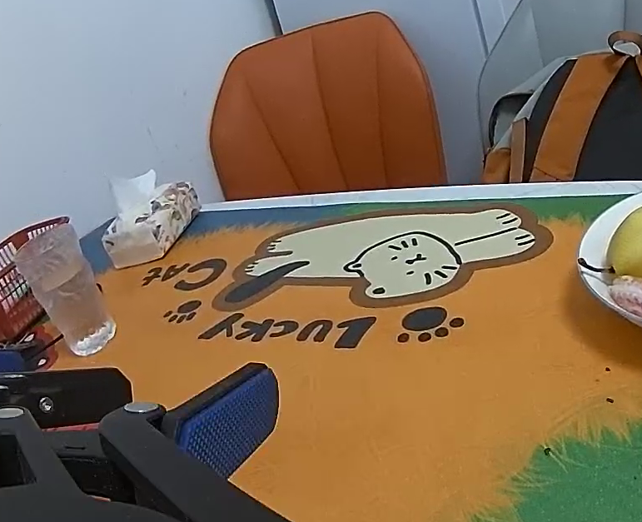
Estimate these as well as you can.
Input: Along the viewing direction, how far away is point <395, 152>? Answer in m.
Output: Approximately 1.241 m
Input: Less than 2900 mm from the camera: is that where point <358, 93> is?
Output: Yes
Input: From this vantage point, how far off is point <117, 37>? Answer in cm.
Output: Approximately 108.7 cm
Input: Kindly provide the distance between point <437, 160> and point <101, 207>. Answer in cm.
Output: Approximately 65.0 cm
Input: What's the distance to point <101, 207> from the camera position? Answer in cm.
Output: Approximately 108.3 cm
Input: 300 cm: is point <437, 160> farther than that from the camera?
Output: No
